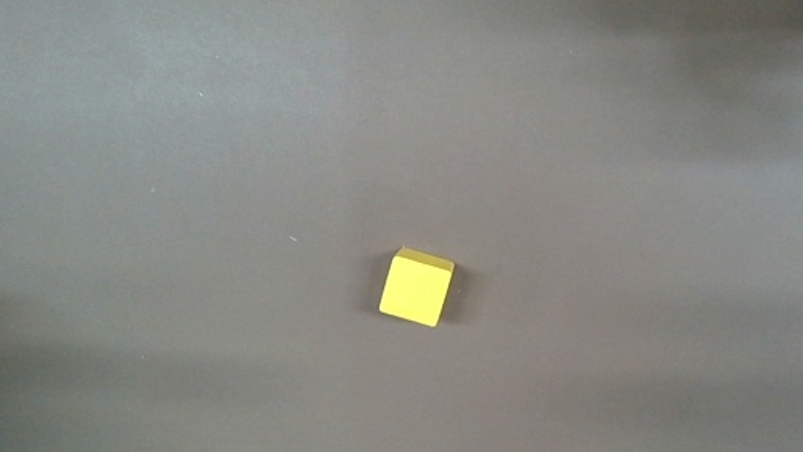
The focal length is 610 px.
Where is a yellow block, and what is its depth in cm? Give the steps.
Location: (417, 283)
Opposite edges: (388, 278), (445, 294)
Apparent size = √((445 − 388)² + (294 − 278)²) = 59 px
Physical size ≈ 4.9 cm
Distance from the camera = focal length × physical size ÷ apparent size = 610 × 4.9 ÷ 59 = 50.7 cm
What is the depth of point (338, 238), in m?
0.539
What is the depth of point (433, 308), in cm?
49.9
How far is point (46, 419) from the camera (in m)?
0.586
